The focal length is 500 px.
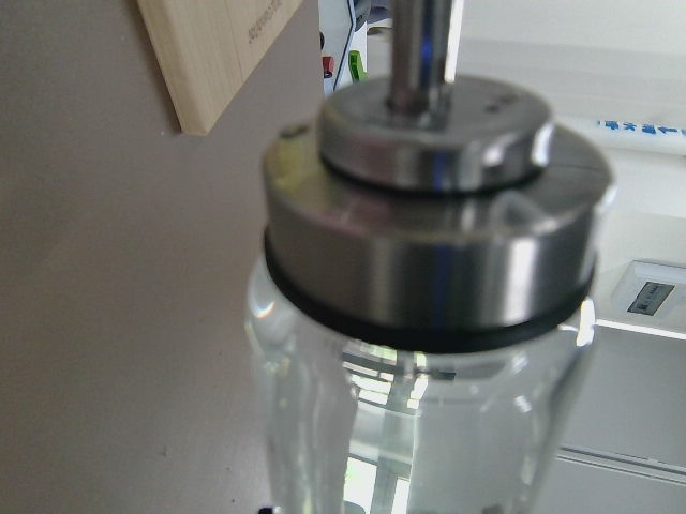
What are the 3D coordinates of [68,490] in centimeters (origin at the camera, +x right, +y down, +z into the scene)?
(-14.9, 12.7, 26.6)

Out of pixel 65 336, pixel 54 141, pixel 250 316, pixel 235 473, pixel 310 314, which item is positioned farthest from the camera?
pixel 235 473

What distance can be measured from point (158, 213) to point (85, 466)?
151 millimetres

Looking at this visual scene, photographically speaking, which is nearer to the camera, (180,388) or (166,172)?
(166,172)

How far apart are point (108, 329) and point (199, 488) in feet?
0.750

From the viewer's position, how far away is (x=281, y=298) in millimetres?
389

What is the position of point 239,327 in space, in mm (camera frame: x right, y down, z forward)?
(-99, 68, 467)

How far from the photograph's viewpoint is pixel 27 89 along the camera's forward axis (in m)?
0.202

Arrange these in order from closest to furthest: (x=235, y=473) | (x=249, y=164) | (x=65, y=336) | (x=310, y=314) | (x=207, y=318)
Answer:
(x=65, y=336) → (x=310, y=314) → (x=207, y=318) → (x=249, y=164) → (x=235, y=473)

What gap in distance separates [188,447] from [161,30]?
0.310 m

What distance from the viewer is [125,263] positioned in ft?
0.932

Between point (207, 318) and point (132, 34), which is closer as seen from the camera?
point (132, 34)

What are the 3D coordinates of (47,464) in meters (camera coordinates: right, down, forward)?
(-0.149, 0.105, 0.248)

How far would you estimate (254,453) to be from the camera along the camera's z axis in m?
0.576

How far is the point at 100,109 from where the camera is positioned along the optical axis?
24.4 cm

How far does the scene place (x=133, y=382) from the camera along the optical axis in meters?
0.310

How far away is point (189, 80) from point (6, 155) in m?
0.121

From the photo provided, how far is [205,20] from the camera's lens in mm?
295

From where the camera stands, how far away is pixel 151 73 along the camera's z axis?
0.916ft

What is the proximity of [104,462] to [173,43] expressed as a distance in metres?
0.246

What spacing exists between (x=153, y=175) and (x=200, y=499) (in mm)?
305

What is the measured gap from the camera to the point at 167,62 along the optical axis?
11.07 inches

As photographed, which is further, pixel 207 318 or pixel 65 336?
pixel 207 318
